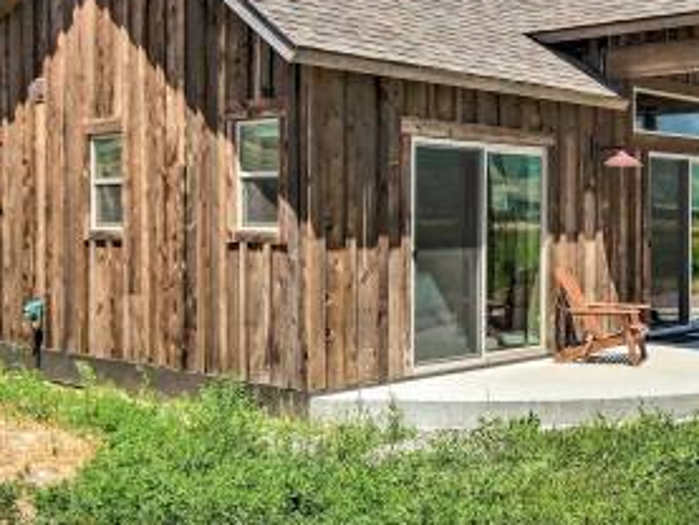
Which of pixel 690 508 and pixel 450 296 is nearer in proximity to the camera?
pixel 690 508

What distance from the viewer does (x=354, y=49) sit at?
30.9 ft

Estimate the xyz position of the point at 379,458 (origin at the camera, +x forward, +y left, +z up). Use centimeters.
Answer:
(826, -26, -148)

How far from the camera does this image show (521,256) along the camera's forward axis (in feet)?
37.6

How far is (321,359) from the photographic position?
9700 mm

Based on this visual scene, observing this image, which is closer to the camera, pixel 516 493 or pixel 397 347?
pixel 516 493

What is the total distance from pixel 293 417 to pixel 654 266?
20.1 feet

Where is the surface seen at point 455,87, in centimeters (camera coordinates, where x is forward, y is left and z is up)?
(1047, -106, 175)

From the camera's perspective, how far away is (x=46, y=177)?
43.4 ft

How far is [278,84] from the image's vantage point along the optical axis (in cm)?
989

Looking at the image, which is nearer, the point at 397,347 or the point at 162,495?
the point at 162,495

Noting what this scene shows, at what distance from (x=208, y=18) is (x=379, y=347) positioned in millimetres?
3646

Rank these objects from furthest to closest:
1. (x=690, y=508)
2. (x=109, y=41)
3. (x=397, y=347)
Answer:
1. (x=109, y=41)
2. (x=397, y=347)
3. (x=690, y=508)

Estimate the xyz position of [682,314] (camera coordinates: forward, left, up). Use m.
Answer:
(14.31, -4.66, -0.75)

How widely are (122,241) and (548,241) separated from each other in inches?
179

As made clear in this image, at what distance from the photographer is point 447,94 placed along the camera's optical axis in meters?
10.5

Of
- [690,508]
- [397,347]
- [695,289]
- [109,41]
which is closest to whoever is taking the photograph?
[690,508]

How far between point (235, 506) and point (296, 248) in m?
3.24

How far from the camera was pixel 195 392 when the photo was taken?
35.6 ft

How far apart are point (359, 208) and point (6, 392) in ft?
13.6

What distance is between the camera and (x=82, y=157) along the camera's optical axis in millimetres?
12613

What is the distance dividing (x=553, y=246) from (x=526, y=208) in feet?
2.13

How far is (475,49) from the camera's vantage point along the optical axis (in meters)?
11.0
